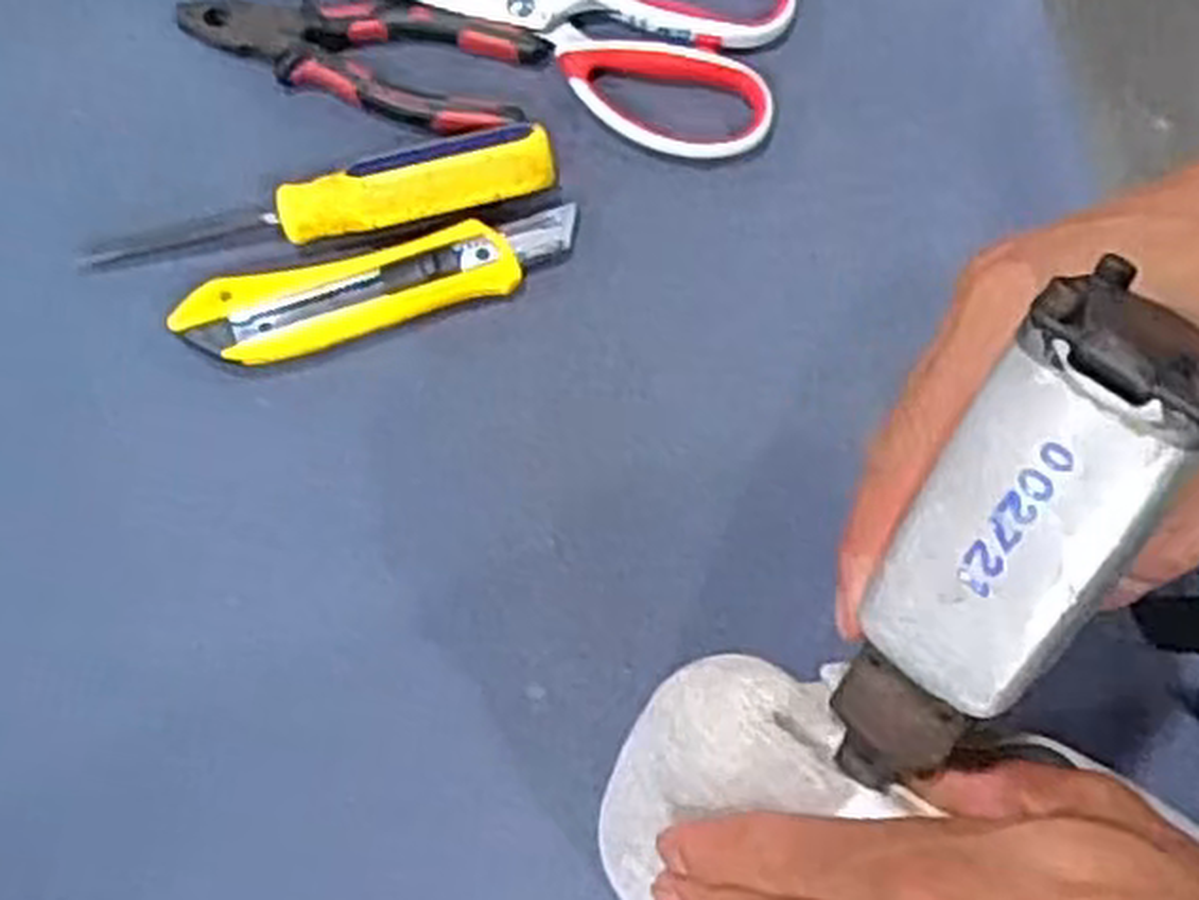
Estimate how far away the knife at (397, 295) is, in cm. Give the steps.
Edge pixels: (170, 331), (575, 236)
Real span across the line of sight ≈ 17.0 cm
Span in pixels = √((575 − 170)² + (331 − 236)²) = 416 px
Focal length ≈ 1270 px
Distance from the camera = focal length × real span / span in pixels = 1270 × 17.0 / 416 = 51.9 cm
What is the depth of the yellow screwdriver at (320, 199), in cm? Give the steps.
Edge pixels: (83, 265), (552, 148)
Real span across the line of sight ≈ 19.8 cm
Span in pixels = √((552 − 83)² + (265 − 148)²) = 483 px
Distance from the camera = focal length × real span / span in pixels = 1270 × 19.8 / 483 = 52.1 cm
